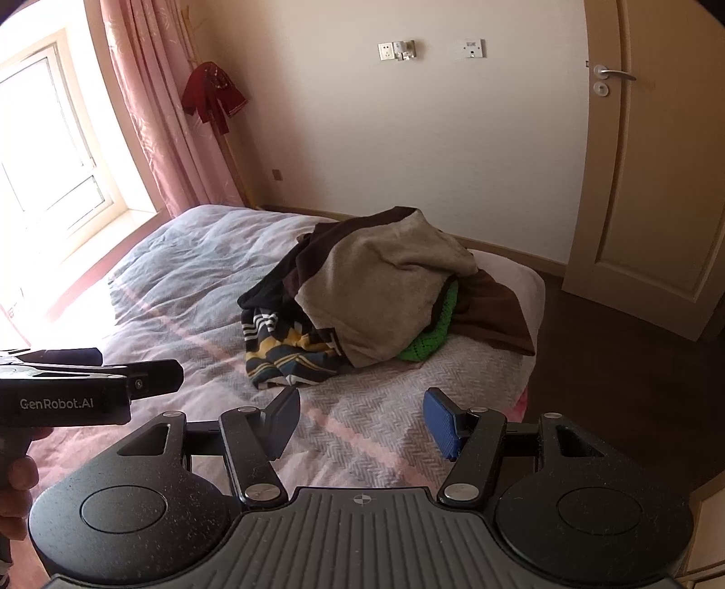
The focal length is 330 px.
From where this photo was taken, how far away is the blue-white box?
No blue-white box in view
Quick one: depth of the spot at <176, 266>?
1.050 m
